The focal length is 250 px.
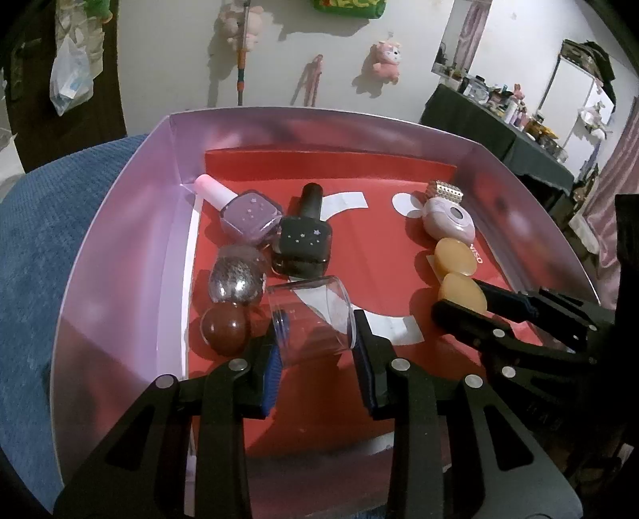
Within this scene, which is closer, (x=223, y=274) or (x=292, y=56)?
(x=223, y=274)

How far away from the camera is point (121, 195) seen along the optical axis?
0.091m

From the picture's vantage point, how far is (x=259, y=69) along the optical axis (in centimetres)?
94.7

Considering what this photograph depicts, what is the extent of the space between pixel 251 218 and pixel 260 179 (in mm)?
64

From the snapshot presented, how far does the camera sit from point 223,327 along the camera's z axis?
0.102m

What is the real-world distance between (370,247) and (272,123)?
0.122m

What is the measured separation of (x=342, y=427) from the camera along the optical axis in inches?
3.92

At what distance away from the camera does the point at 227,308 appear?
109 millimetres

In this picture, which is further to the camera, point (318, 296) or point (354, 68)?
point (354, 68)

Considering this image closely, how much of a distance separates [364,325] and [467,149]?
246 millimetres

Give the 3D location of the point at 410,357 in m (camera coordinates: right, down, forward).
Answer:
(0.055, 0.060, 0.129)

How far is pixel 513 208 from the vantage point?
0.624 feet

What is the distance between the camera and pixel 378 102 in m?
1.225

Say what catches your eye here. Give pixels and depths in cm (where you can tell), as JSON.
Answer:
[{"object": "blue cloth", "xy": [48, 239]}, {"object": "silver ball", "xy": [236, 279], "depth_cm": 11.7}, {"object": "black bottle", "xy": [302, 239], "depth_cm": 14.5}, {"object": "tray", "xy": [119, 248], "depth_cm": 9.0}, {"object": "red card", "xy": [359, 168], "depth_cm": 21.6}, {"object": "clear cup", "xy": [315, 315]}]

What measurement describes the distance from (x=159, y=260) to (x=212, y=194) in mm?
60

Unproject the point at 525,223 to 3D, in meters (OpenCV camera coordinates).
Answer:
(0.206, -0.031, 0.178)

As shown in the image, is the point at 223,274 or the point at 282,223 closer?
the point at 223,274

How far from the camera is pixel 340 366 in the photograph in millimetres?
121
